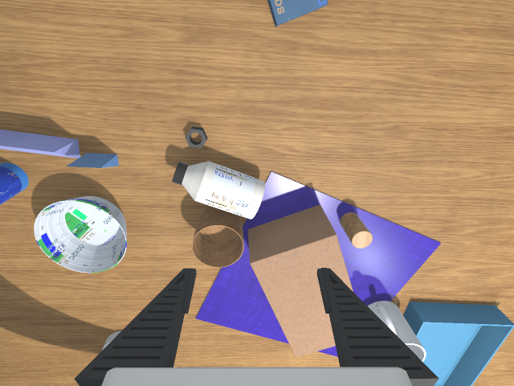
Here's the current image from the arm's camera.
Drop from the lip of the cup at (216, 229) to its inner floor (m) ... 0.057 m
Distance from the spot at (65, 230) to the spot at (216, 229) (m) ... 0.235 m
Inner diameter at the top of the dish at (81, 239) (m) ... 0.122 m
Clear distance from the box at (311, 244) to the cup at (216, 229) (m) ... 0.009 m
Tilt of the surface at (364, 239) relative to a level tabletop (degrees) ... 0 deg
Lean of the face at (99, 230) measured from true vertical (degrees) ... 90 deg
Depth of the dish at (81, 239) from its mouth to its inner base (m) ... 0.045 m
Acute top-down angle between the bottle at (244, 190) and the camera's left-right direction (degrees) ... 23 deg
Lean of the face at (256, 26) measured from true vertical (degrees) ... 90 deg
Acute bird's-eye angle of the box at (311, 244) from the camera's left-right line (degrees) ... 70 deg
